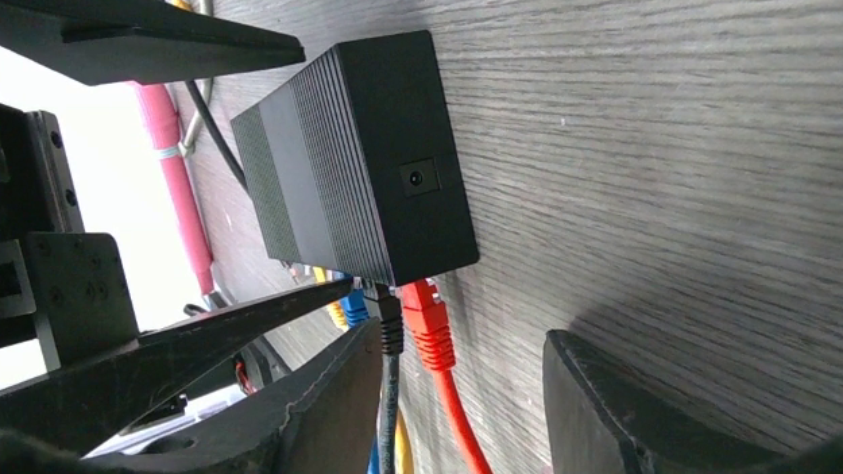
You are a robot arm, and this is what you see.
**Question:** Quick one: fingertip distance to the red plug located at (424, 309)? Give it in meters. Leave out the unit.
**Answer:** 0.031

